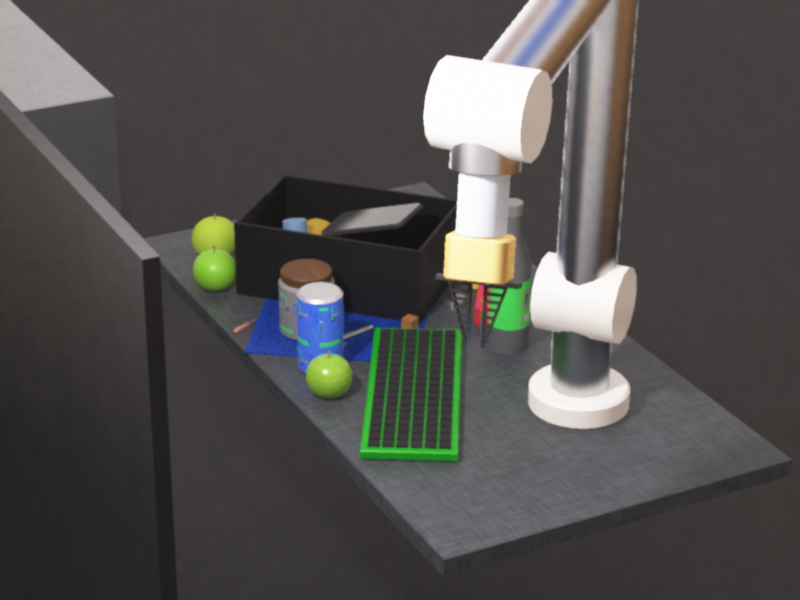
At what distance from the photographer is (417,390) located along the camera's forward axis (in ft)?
9.494

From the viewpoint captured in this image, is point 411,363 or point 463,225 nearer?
point 463,225

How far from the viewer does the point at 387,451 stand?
2.753 meters

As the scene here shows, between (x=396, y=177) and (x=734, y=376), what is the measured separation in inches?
49.97

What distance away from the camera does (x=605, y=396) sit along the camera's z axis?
284.9cm

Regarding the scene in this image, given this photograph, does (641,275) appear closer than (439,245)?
No

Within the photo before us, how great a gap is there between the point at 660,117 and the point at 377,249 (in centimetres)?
272.7

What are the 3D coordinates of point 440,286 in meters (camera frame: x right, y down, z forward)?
(0.062, -0.021, 3.187)

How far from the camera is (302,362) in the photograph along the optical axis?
2.963 m

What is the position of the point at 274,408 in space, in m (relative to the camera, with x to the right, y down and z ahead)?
(-0.256, 0.221, 4.217)

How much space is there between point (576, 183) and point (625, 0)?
253 millimetres

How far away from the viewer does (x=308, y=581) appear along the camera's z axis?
12.022ft

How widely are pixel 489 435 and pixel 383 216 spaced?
48.8 cm

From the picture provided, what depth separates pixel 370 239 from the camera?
3307 mm

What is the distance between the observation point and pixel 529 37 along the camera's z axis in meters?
2.411

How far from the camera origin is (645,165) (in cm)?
536.7

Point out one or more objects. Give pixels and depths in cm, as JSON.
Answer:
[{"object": "can", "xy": [319, 322], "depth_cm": 292.1}, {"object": "phone", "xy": [372, 219], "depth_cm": 317.1}]

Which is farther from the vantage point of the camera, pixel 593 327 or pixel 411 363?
pixel 411 363
